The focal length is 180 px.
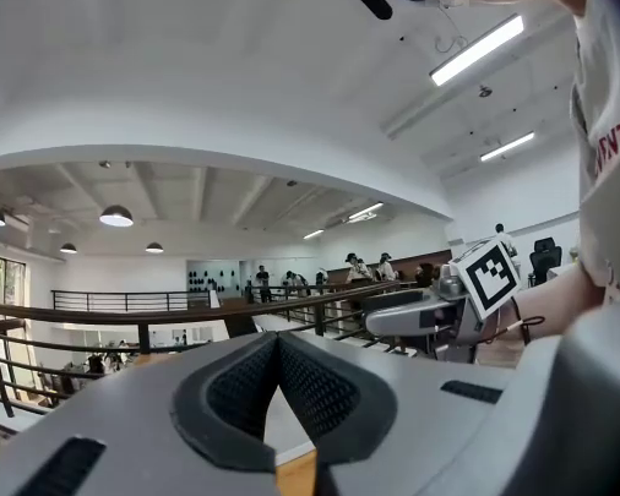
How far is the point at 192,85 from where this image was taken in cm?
115.2

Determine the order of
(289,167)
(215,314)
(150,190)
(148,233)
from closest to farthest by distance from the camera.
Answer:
(215,314), (289,167), (150,190), (148,233)

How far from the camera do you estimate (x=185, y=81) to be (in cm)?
111.2

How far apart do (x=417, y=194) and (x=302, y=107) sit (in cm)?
233.8

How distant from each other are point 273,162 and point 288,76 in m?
1.549

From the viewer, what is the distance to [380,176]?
7.793 ft

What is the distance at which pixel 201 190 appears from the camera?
13.346 ft

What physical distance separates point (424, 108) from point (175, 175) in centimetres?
498.6

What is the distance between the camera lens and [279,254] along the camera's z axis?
6359mm

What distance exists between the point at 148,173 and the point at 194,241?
3035 mm

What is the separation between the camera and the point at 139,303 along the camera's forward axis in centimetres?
431.8

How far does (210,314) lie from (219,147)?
119.8 cm

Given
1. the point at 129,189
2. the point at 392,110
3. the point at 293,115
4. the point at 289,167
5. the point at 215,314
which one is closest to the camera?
the point at 215,314

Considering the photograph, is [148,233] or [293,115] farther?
[148,233]

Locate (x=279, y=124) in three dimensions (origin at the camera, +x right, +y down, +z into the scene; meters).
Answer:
(-0.261, -1.229, 1.601)

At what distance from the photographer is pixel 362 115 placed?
2.679 m

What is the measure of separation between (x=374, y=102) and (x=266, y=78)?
1709mm

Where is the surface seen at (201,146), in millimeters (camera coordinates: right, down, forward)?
(-769, -753, 1091)

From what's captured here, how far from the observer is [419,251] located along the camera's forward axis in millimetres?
5083

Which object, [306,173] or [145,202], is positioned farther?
[145,202]

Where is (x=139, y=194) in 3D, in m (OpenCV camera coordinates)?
(-4.208, -1.359, 3.315)

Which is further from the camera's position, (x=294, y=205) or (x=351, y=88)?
(x=294, y=205)

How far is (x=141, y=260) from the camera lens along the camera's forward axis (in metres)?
4.550
